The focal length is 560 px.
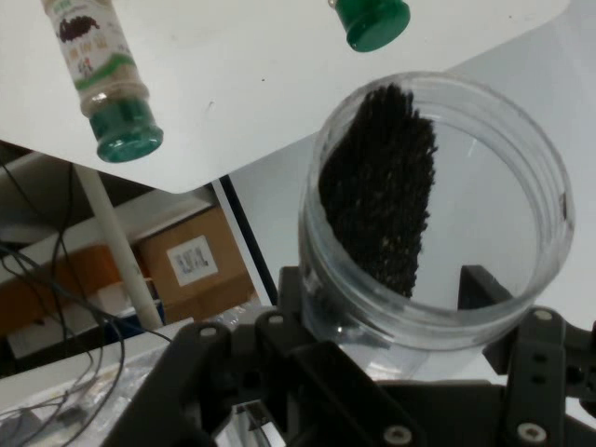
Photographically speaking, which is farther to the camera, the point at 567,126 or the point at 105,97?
the point at 567,126

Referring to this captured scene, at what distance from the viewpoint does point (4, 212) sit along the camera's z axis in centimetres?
140.4

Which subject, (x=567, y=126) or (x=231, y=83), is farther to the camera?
(x=567, y=126)

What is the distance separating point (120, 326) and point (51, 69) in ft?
2.819

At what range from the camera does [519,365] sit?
0.381ft

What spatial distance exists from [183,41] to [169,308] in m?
1.006

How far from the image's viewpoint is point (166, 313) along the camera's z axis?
135.2 centimetres

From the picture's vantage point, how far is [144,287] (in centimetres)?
115.3

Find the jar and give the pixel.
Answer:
(438, 204)

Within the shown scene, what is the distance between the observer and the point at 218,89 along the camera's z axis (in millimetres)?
538

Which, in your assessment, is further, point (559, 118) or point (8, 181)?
point (8, 181)

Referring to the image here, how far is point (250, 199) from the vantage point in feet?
3.721

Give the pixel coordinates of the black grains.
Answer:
[380, 191]

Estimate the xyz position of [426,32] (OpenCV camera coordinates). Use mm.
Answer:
(138, -208, 617)

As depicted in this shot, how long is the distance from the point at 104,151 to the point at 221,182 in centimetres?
65.3

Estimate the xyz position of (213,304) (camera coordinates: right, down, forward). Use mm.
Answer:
(-200, 190, 1323)

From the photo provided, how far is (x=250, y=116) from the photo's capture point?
0.641m

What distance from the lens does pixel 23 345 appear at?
4.178 ft

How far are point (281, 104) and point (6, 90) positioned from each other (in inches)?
12.31
